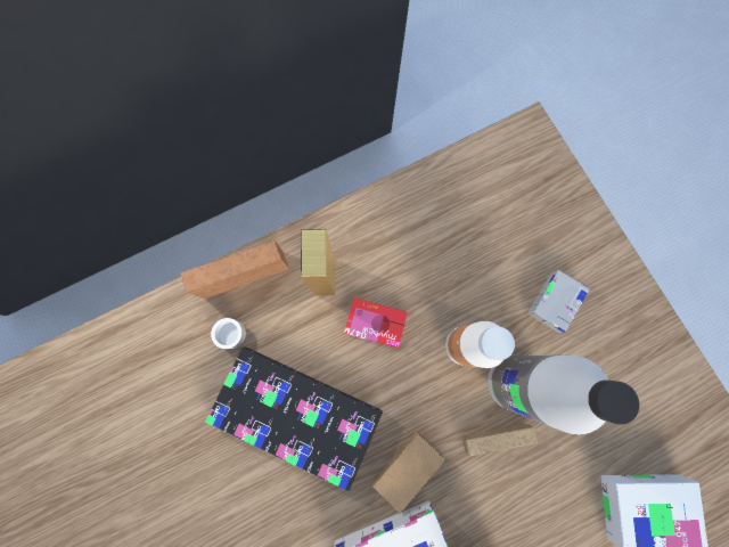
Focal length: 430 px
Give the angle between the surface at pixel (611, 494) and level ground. Roughly 90 degrees
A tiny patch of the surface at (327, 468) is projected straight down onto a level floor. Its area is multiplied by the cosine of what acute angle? Roughly 0 degrees
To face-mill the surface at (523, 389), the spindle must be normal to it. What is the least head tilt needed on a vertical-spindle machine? Roughly 90 degrees
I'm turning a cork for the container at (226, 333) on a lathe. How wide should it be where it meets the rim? Roughly 3 cm
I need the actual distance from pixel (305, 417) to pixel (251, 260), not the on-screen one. Roughly 19 cm
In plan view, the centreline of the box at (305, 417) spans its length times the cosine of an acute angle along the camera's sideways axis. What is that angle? Roughly 24 degrees
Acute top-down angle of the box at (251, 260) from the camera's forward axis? Roughly 67 degrees
